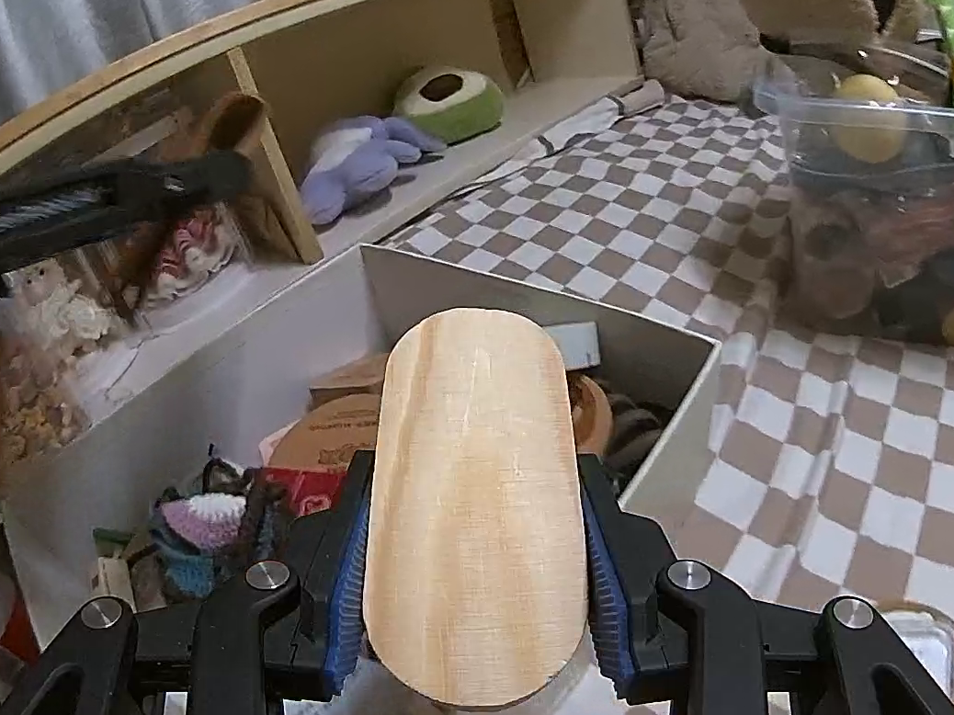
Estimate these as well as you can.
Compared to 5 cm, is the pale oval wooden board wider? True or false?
false
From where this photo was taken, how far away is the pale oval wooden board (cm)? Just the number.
9.9
